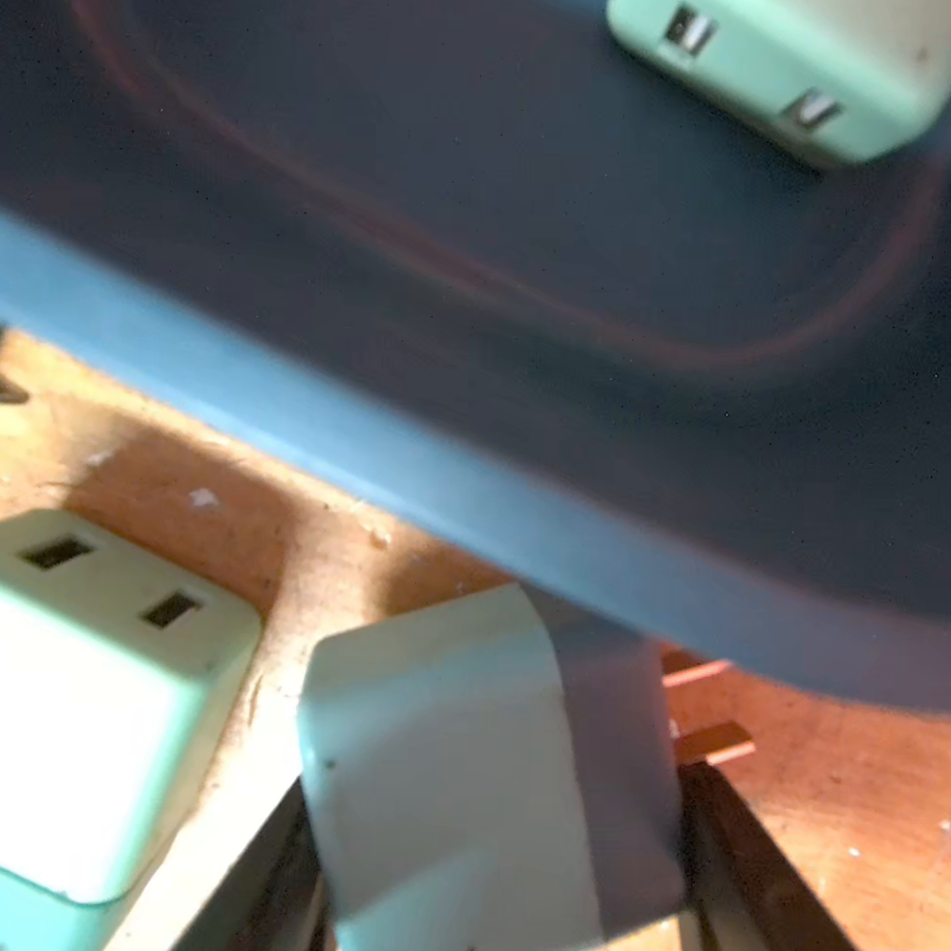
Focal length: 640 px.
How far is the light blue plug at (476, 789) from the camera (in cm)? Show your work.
Physical size ~ 4.5 cm
Endpoints: (312, 834), (673, 737)
Size in pixels = sqrt((673 - 312)**2 + (834 - 737)**2) = 374 px
Depth = focal length * physical size / size in pixels = 640 * 4.5 / 374 = 7.7 cm
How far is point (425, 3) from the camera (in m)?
0.094
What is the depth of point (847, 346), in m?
0.095
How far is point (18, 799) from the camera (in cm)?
8.3
